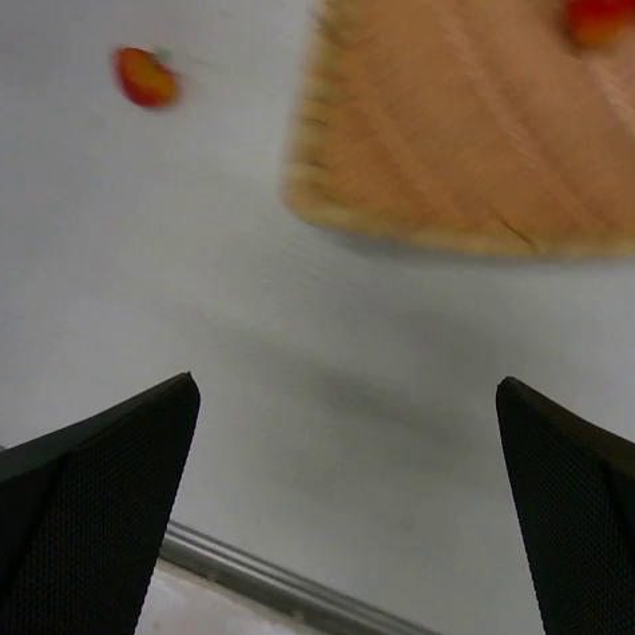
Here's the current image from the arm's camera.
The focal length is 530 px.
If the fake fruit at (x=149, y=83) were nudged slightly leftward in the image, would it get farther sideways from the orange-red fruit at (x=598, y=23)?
Yes
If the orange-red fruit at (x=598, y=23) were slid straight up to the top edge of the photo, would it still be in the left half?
No
